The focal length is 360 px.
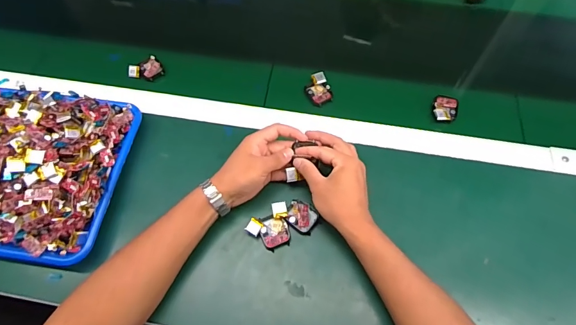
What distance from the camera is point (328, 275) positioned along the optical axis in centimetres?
46.7

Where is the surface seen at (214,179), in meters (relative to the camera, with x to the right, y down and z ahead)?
(-0.094, 0.022, 0.461)

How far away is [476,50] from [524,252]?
629mm

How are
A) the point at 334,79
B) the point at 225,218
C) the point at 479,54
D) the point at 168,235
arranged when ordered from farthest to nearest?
1. the point at 479,54
2. the point at 334,79
3. the point at 225,218
4. the point at 168,235

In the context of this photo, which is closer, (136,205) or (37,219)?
(37,219)

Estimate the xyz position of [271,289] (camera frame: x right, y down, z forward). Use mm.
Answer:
(-21, 163, 460)

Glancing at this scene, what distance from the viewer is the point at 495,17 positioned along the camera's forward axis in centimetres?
84.7

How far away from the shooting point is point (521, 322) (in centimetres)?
43.5

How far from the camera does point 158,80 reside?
609 mm

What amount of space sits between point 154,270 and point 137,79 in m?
0.337

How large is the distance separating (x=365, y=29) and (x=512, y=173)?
73.4cm

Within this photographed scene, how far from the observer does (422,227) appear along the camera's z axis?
0.497 metres

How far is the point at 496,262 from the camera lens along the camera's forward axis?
1.524ft

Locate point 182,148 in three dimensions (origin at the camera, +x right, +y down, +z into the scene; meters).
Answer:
(-0.162, -0.021, 0.554)

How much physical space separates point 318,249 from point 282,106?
240 mm

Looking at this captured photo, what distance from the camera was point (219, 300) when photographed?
0.459 metres

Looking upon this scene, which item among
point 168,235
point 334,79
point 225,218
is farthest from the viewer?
point 334,79

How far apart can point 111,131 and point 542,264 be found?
0.616 m

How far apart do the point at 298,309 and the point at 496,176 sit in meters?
0.334

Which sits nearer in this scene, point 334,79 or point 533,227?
point 533,227

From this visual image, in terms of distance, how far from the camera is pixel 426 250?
48.4 centimetres

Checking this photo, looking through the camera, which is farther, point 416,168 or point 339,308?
point 416,168

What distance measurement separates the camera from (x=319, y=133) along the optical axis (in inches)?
19.49
